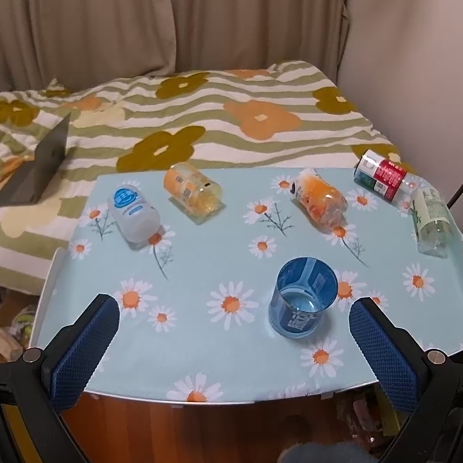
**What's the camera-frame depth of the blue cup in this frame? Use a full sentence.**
Looking through the camera, the blue cup is about 33.4cm away.

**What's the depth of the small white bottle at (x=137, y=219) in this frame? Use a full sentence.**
Looking through the camera, the small white bottle at (x=137, y=219) is about 36.3cm away.

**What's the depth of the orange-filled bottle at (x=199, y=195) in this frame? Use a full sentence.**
Looking through the camera, the orange-filled bottle at (x=199, y=195) is about 39.6cm away.

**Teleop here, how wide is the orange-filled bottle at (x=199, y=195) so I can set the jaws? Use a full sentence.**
A grasp on the orange-filled bottle at (x=199, y=195) requires a jaw opening of about 5.7cm.

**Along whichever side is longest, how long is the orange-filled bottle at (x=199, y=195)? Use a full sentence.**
Judging from the image, the orange-filled bottle at (x=199, y=195) is about 10.2cm long.

